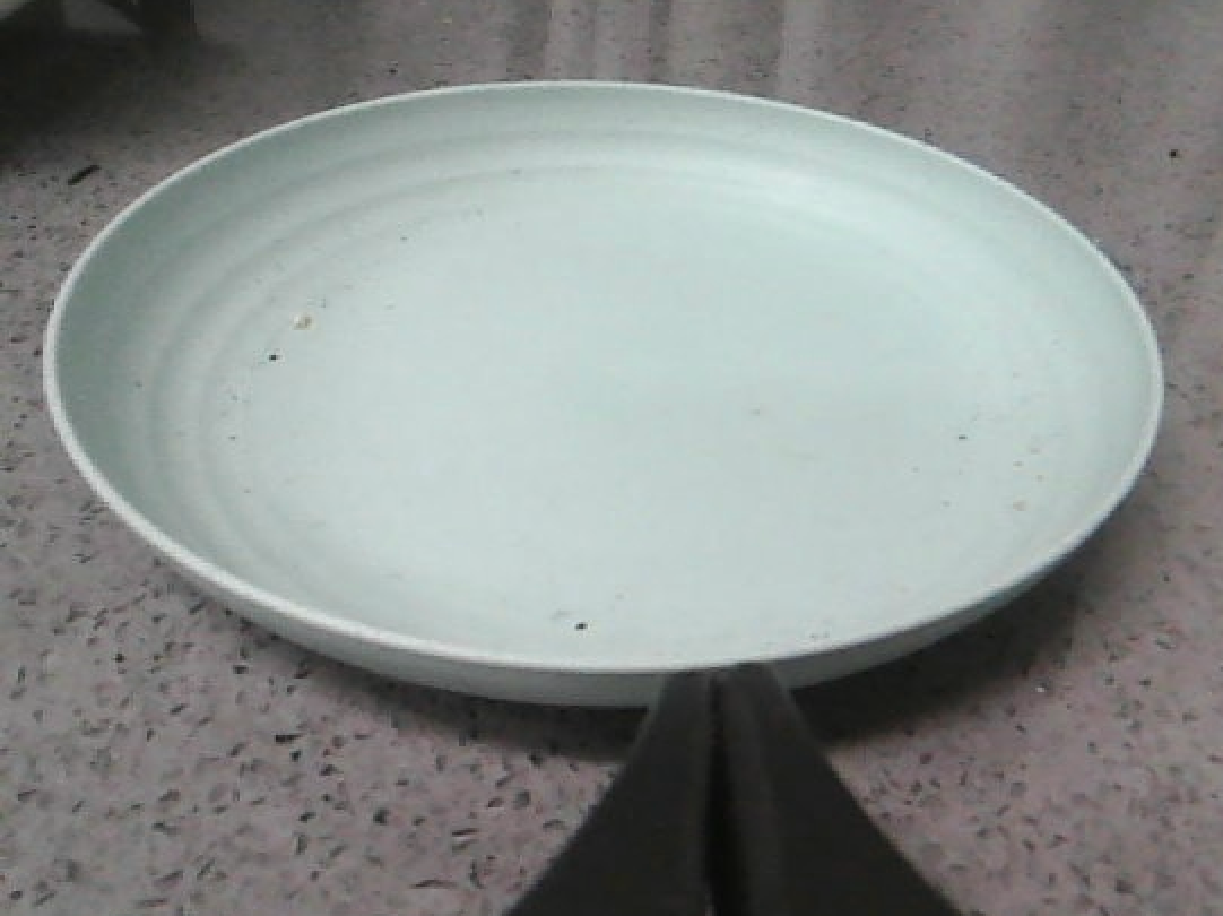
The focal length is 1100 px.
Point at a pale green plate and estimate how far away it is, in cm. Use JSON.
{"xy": [586, 360], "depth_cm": 23.7}
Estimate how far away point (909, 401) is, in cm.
23.2
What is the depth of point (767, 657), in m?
0.142
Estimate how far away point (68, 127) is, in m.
0.314
